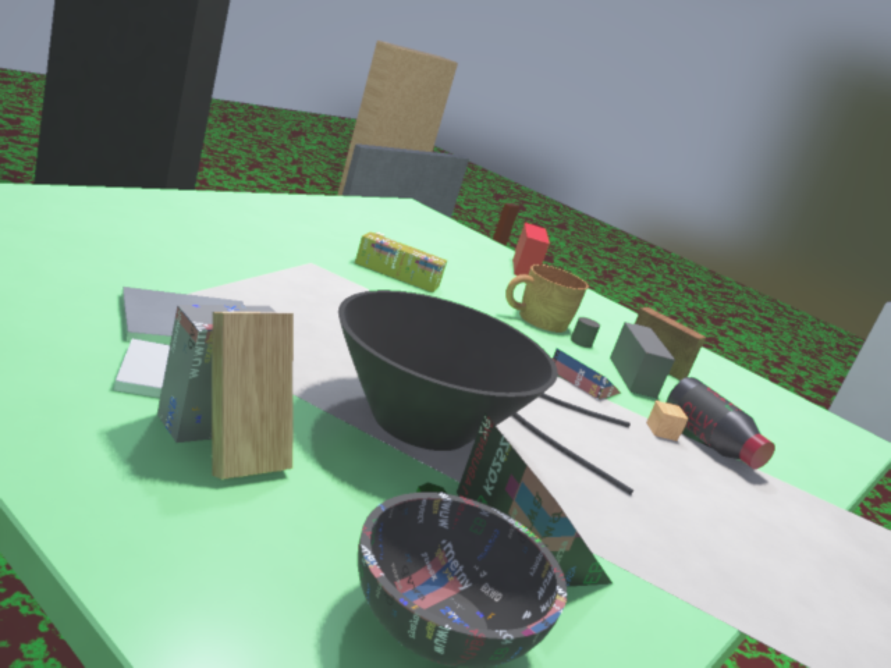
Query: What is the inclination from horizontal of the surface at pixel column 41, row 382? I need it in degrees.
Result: 0 deg.
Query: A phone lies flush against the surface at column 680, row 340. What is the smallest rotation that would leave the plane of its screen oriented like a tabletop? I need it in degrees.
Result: 90 deg.
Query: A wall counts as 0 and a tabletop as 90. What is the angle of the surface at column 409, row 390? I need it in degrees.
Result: 30 deg.
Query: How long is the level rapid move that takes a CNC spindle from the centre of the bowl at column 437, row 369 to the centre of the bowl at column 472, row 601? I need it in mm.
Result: 223 mm.
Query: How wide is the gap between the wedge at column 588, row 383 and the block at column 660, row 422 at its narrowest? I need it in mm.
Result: 48 mm.
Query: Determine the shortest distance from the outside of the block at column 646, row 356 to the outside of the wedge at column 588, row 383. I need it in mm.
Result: 14 mm.
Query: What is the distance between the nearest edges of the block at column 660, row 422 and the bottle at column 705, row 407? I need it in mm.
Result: 6 mm.
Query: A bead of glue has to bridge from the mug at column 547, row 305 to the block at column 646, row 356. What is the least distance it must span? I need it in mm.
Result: 61 mm.
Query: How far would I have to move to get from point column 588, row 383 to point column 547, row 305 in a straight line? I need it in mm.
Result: 152 mm.
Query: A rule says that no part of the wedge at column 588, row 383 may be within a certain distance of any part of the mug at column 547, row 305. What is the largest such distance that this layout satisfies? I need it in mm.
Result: 84 mm.
